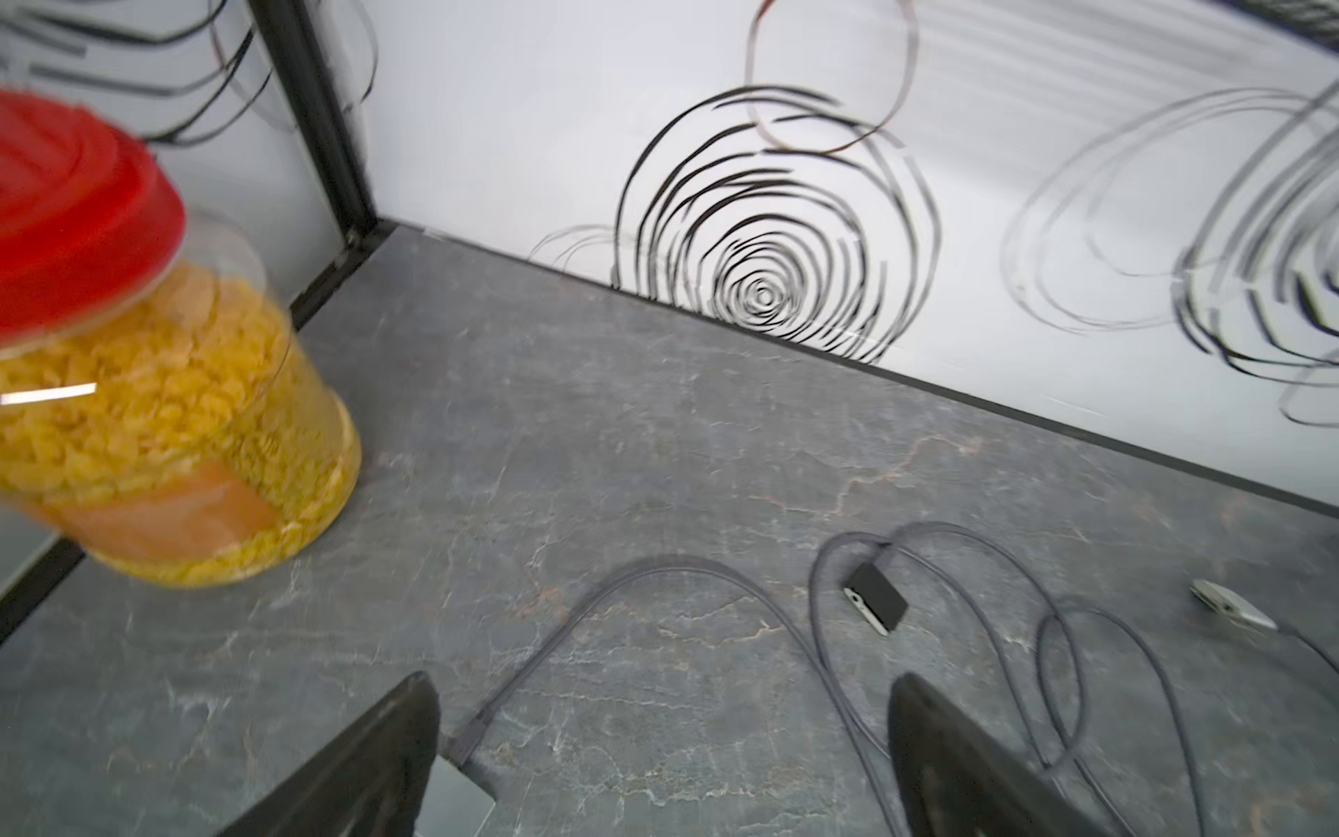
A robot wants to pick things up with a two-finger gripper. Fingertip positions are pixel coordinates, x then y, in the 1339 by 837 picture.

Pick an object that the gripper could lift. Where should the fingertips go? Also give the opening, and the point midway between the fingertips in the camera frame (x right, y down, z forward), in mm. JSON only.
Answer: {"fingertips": [[852, 637], [877, 555]], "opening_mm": 69, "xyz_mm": [149, 119, 348]}

